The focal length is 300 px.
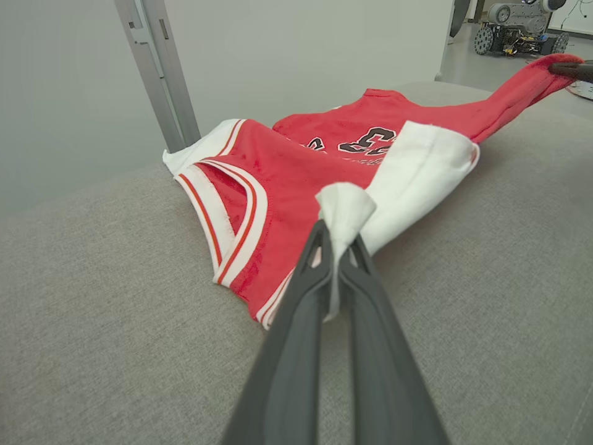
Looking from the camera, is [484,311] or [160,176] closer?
[484,311]

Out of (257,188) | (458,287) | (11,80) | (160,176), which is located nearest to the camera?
(458,287)

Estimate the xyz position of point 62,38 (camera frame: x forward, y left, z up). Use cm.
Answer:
(50.8, 39.3, 31.0)

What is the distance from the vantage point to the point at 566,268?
0.242 meters

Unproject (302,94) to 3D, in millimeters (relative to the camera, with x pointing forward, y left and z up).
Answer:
(829, -17, 356)

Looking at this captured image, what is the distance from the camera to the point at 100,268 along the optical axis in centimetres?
26.2

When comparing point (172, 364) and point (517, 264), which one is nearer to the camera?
point (172, 364)

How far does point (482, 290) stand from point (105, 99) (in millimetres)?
690

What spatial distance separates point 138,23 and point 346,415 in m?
0.691

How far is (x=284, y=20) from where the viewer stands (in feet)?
2.291

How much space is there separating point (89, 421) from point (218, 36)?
2.269 feet

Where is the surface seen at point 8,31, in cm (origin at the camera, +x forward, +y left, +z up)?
(46.6, 45.0, 29.8)

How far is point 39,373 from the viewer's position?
199 mm

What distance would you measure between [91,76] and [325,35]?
0.552m

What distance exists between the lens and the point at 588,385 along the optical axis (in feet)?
0.600

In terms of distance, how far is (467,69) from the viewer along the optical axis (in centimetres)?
209.9

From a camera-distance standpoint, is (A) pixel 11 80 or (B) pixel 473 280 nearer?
(B) pixel 473 280

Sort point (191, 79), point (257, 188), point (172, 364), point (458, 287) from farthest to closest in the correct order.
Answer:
point (191, 79)
point (257, 188)
point (458, 287)
point (172, 364)

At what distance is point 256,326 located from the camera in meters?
0.212

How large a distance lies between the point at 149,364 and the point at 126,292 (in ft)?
0.222

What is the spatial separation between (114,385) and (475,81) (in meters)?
2.381

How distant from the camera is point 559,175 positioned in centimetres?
33.1

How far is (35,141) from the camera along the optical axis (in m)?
0.560
